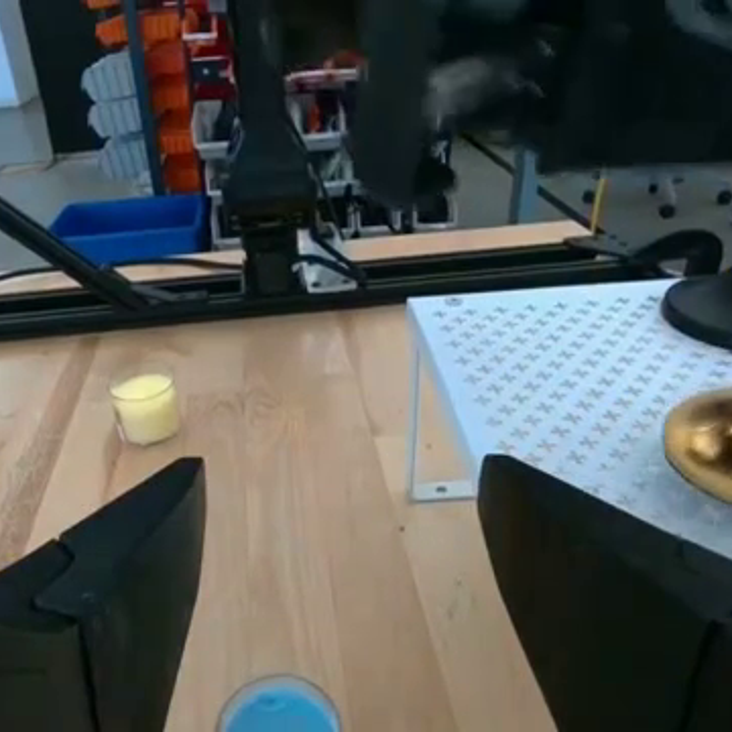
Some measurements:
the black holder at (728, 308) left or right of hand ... Right.
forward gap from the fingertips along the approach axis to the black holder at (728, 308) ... 19.5 cm.
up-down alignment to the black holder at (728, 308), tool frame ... Down 2.3 cm.
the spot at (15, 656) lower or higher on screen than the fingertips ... Lower.
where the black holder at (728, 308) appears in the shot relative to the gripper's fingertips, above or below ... Above.
